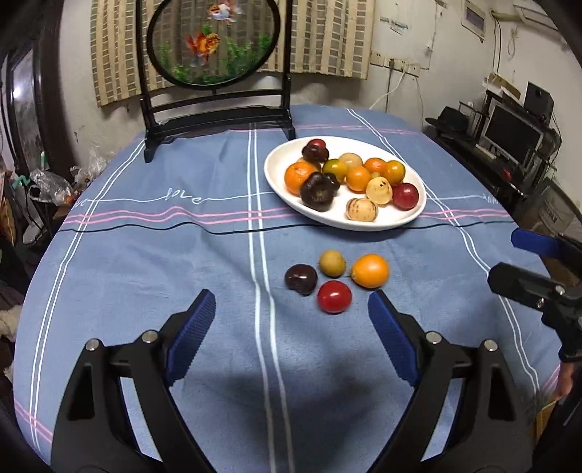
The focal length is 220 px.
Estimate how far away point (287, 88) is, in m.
0.447
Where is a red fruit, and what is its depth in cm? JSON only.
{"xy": [334, 296], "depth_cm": 19.0}
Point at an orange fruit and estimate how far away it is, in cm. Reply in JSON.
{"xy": [370, 271], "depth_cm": 20.6}
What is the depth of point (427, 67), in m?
0.891
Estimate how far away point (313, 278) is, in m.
0.212
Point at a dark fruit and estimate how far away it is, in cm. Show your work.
Position in the image: (300, 276)
Edges: (286, 271), (316, 285)
Apparent size = √((316 - 286)² + (285 - 271)²) = 33 px
Physical size ≈ 3.2 cm
Depth = focal length · physical size / apparent size = 220 · 3.2 / 33 = 21.3 cm
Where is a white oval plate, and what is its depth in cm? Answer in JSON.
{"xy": [286, 153], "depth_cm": 37.1}
